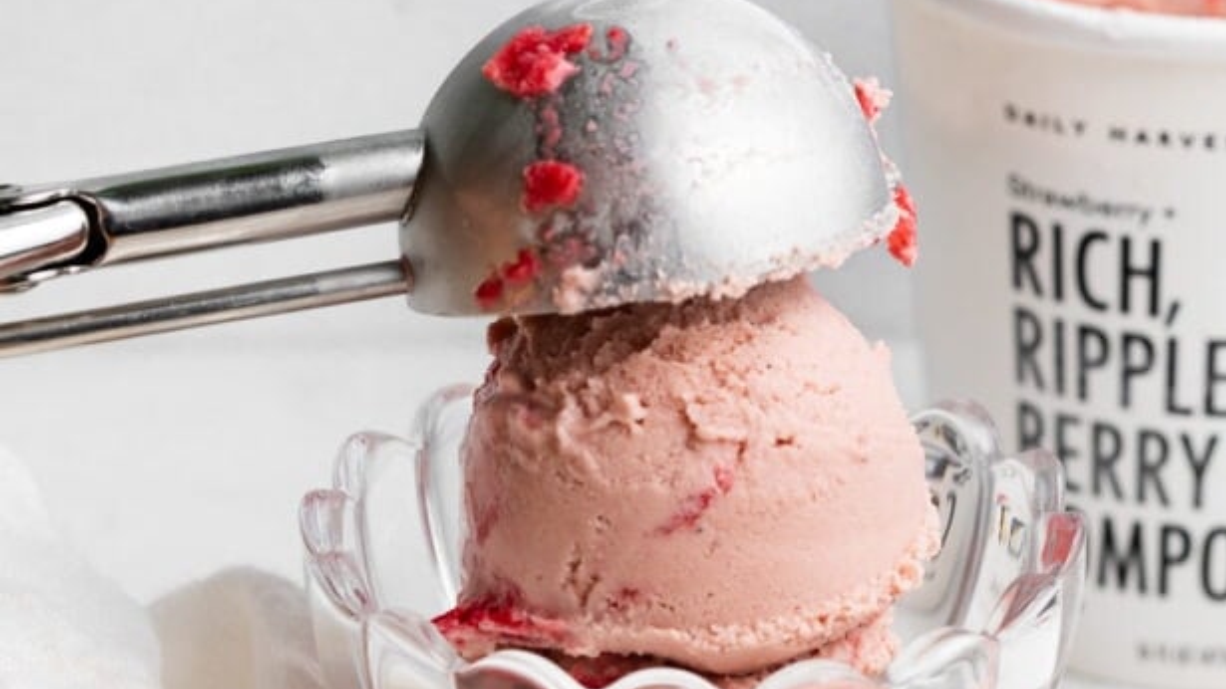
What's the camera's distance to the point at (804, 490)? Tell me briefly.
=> About 0.508 metres.
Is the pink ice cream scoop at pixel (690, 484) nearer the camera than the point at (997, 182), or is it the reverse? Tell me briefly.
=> The pink ice cream scoop at pixel (690, 484), I think.
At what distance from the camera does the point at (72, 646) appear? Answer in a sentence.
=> The depth is 0.520 metres.
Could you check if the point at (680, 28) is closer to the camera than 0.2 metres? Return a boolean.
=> false
